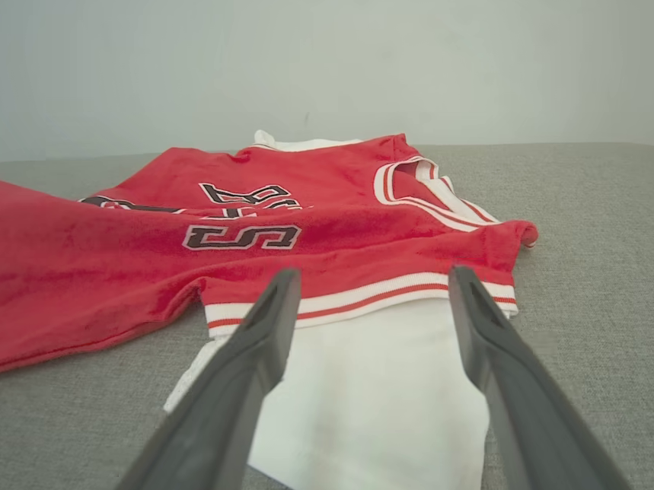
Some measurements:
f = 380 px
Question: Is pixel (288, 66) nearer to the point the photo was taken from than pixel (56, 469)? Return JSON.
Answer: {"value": false}

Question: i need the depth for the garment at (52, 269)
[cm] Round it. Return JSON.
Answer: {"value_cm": 25}

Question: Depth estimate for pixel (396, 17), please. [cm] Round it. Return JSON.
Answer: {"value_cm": 51}

